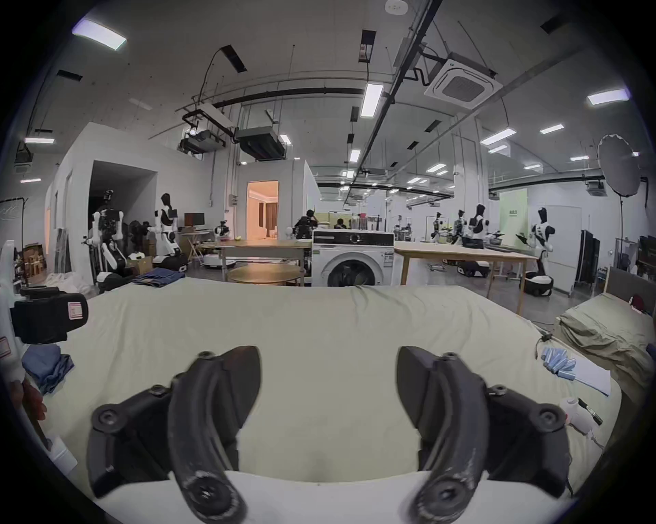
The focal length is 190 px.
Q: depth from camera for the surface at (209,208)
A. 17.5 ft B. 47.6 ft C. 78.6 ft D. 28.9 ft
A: A.
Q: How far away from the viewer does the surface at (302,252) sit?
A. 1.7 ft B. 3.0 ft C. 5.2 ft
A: C.
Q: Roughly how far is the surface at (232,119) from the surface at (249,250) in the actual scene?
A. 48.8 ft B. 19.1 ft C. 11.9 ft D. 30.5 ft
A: B.
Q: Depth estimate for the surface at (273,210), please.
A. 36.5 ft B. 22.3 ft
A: B.
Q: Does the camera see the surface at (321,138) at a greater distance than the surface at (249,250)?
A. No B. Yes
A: B.
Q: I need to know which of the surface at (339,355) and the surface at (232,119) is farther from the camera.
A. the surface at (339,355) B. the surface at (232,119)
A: B.
